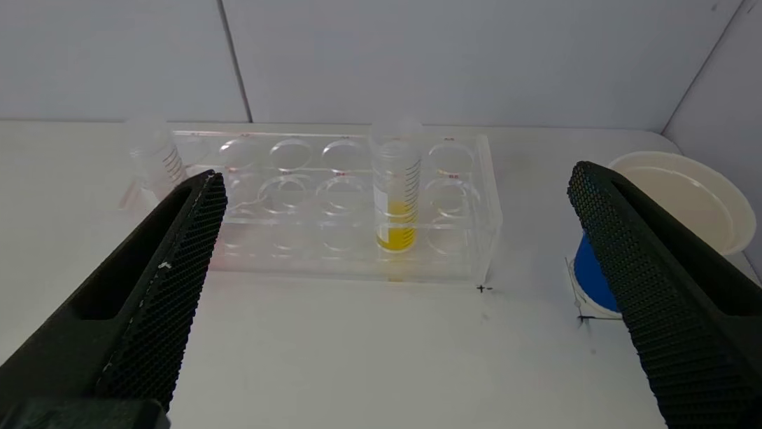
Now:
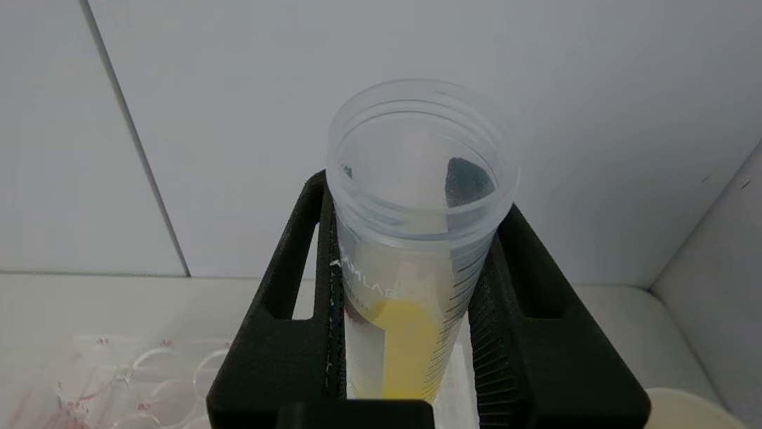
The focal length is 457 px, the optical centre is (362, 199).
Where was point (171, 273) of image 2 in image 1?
[239, 120]
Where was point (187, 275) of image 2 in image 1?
[250, 121]
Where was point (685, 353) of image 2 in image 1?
hidden
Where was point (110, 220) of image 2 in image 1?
[186, 62]
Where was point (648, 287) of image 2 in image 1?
[661, 132]
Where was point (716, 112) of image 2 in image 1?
out of view
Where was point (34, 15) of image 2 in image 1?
out of view
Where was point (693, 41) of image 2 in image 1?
out of view
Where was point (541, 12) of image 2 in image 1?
out of view
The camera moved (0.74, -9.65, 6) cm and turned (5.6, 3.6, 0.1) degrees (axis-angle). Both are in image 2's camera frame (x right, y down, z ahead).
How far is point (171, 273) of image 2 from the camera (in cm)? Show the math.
Match in image 1: (239, 120)
Lens distortion: small
With the camera's turn undone = (239, 120) rotated by (-5.6, -3.6, -0.1) degrees = (209, 165)
Disparity in y = 165 - 273 = -108 px
Pixels from centre = 165 - 199 = -34 px
Depth = (focal length * move down - pixels from centre * move ahead) / disparity = (457 * (-9.65) - (-34) * 6) / (-108) = (-4410.05 - (-204)) / (-108) = -4206.05 / (-108) = 38.9 cm
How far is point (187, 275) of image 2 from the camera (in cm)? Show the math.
Match in image 1: (250, 121)
Lens distortion: small
With the camera's turn undone = (250, 121) rotated by (-5.6, -3.6, -0.1) degrees = (220, 166)
Disparity in y = 166 - 275 = -109 px
Pixels from centre = 166 - 199 = -33 px
Depth = (focal length * move down - pixels from centre * move ahead) / disparity = (457 * (-9.65) - (-33) * 6) / (-109) = (-4410.05 - (-198)) / (-109) = -4212.05 / (-109) = 38.6 cm
